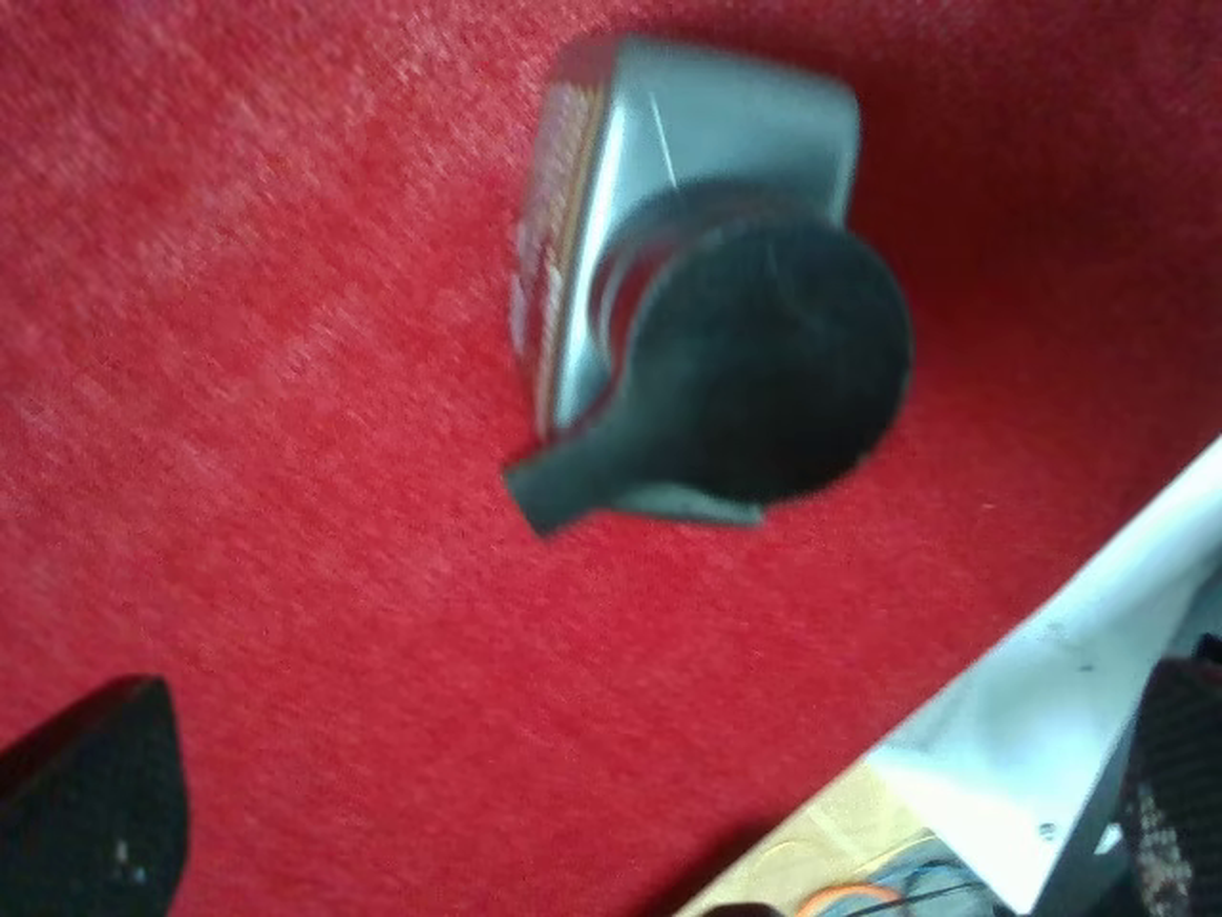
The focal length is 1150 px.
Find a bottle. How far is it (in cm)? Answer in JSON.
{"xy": [715, 342], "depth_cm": 12.2}
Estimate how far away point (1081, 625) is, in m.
0.479
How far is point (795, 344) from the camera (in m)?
0.123
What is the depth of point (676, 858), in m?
0.305
